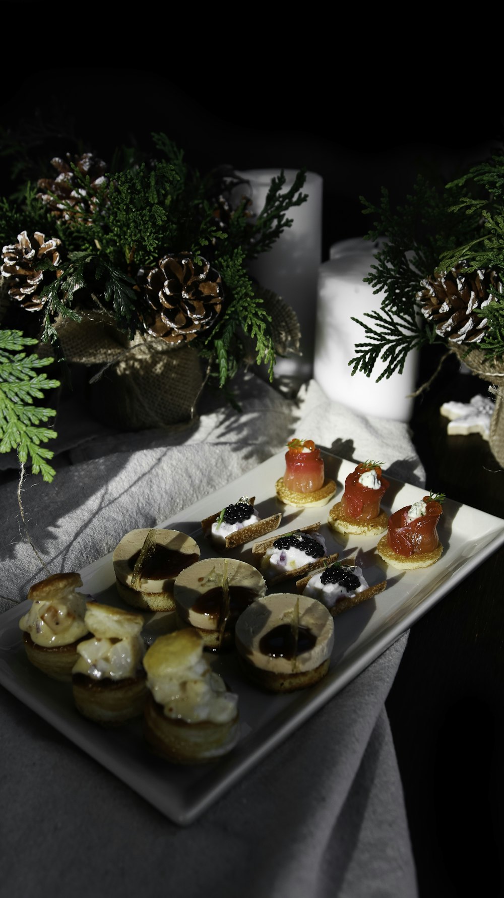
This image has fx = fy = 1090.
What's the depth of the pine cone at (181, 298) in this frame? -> 63.6 cm
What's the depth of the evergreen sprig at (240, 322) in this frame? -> 66.3 cm
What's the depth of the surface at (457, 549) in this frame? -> 63.1 cm
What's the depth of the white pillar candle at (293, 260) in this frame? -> 77.4 cm
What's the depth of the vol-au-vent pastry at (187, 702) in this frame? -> 49.8 cm
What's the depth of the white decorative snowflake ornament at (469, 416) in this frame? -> 75.1 cm
